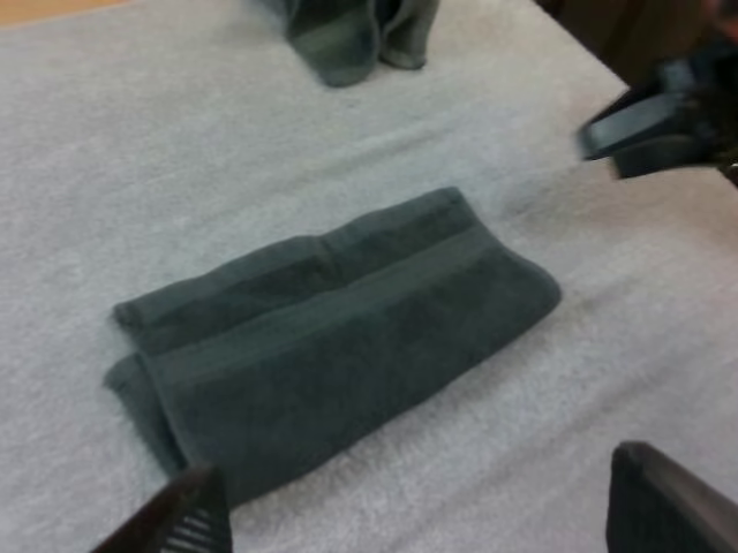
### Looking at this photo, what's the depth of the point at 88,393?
39.3 cm

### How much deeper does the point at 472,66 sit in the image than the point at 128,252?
20.3 cm

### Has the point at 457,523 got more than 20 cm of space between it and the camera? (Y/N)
Y

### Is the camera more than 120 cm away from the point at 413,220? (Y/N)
N

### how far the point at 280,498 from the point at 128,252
18.5 cm

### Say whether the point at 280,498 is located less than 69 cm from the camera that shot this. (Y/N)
Y

